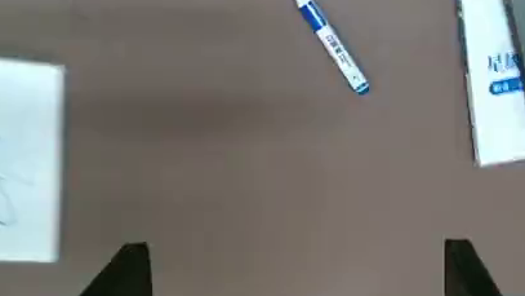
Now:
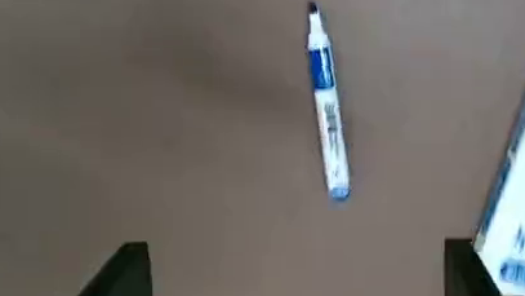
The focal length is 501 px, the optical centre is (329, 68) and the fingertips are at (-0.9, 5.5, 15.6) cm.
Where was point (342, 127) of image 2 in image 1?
[344, 46]
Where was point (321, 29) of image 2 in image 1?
out of view
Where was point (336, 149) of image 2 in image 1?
[346, 62]
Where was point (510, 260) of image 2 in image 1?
[493, 81]
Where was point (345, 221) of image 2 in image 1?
[374, 105]
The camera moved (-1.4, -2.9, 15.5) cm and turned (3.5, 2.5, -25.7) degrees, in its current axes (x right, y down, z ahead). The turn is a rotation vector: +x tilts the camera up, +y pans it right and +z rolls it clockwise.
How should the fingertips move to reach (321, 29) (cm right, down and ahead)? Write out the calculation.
Same point in image 1: out of view, so can't triangulate
Estimated depth ≈ 32.9 cm
Right of the camera = (x - centre x) × depth / focal length = (321 - 329) × 32.9 / 501 = -0.5 cm
Down from the camera = (y - centre y) × depth / focal length = (29 - 68) × 32.9 / 501 = -2.6 cm
From the fingertips = (right, down, depth) - fingertips = (-0.5, -2.6, 32.9) - (-0.9, 5.5, 15.6) = (0.4, -8.1, 17.3) cm
Would the fingertips close on that exact spot? no
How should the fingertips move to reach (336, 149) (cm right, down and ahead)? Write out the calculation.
Same point in image 1: (346, 62)
Lens distortion: small
Corrected for the turn = (346, 62) rotated by (-3.5, -2.5, 25.7) degrees = (319, 95)
Shift in y = 95 - 149 = -54 px
Pixels from centre = 95 - 68 = 27 px
Depth = (focal length × move down - pixels from centre × move ahead) / shift = (501 × (-2.9) - 27 × 15.5) / (-54) = (-1452.9 - 418.5) / (-54) = -1871.4 / (-54) = 34.7 cm
Right of the camera = (x - centre x) × depth / focal length = (336 - 329) × 34.7 / 501 = 0.5 cm
Down from the camera = (y - centre y) × depth / focal length = (149 - 68) × 34.7 / 501 = 5.6 cm
From the fingertips = (right, down, depth) - fingertips = (0.5, 5.6, 34.7) - (-0.9, 5.5, 15.6) = (1.4, 0.1, 19.1) cm
Would the fingertips close on that exact spot? no
